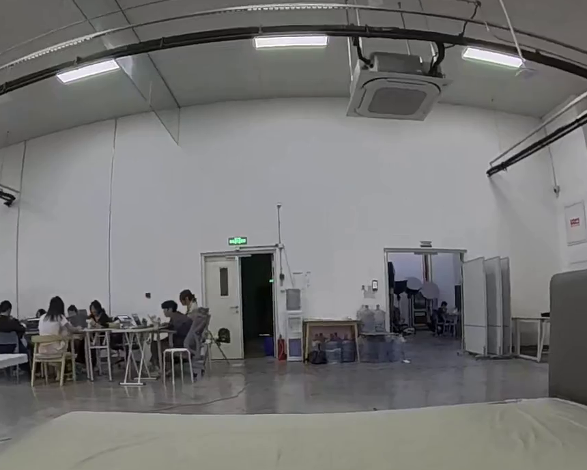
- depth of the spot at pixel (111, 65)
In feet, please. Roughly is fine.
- 20 feet
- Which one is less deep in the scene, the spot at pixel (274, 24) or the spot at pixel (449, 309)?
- The spot at pixel (274, 24)
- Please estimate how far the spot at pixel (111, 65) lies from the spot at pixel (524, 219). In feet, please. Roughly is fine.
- 28 feet
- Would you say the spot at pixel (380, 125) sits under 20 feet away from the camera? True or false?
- False
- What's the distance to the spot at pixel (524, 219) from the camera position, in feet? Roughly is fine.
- 26 feet
